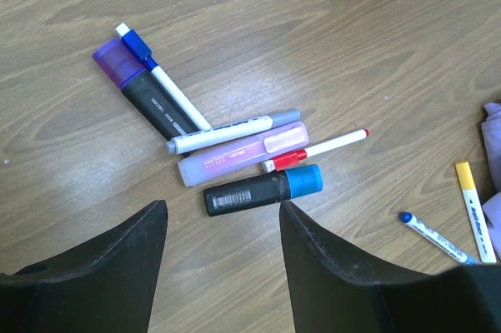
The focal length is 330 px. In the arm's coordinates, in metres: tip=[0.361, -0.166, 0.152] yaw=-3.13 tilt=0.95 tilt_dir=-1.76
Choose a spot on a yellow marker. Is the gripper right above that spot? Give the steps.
Yellow marker: pixel (466, 181)
Spot straight below the gripper: (187, 197)
Gap right in the picture ~ 0.297 m
Gap up in the picture ~ 0.013 m
Picture right, in the arm's axes = (cos(yaw), sin(yaw)) = (cos(-3.13), sin(-3.13)) = (-1.000, -0.012)
Picture up, in the arm's axes = (-sin(yaw), cos(yaw)) = (0.012, -1.000)
Move = gap right * picture right + gap up * picture up = 0.297 * (-1.000, -0.012) + 0.013 * (0.012, -1.000) = (-0.297, -0.017) m
New position = tip + move = (0.361, -0.166) + (-0.297, -0.017) = (0.064, -0.183) m
Distance to move = sqrt((-0.297)**2 + (-0.017)**2) = 0.297 m
Lined up (within 0.02 m)? 0.297 >= 0.02, so no
